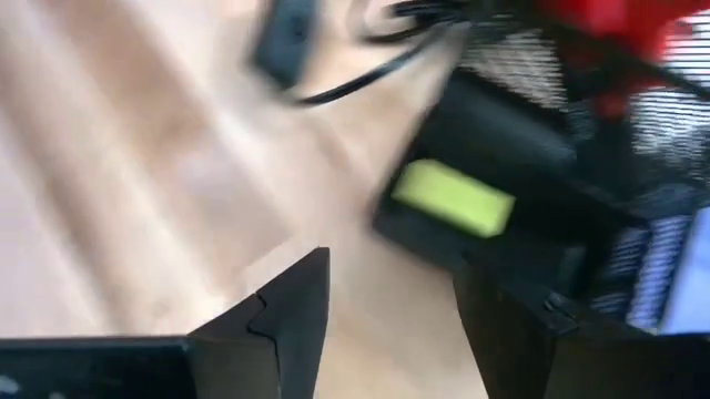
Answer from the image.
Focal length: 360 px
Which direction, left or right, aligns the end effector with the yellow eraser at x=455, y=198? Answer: right
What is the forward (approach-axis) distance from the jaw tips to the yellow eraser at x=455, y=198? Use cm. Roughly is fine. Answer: 6
